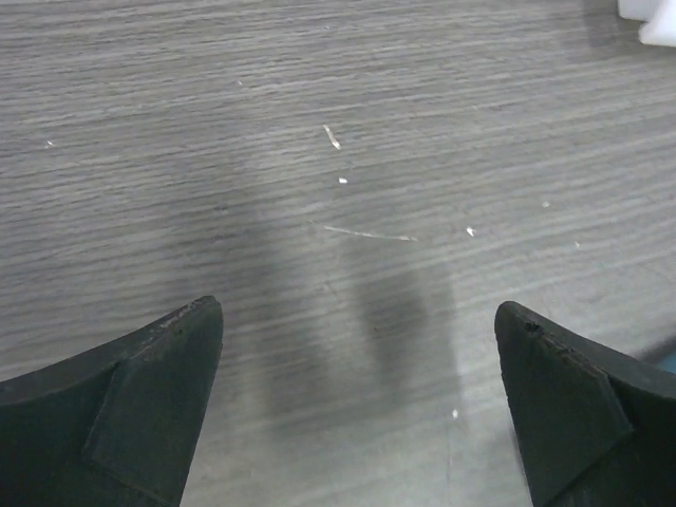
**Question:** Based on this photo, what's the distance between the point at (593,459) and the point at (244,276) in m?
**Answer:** About 0.122 m apart.

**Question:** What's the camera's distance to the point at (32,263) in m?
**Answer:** Around 0.160 m.

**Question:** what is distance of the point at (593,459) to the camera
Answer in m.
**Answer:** The camera is 0.083 m from the point at (593,459).

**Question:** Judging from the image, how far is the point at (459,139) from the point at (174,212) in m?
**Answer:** I get 0.113 m.

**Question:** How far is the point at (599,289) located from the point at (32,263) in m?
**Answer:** It's about 0.214 m.

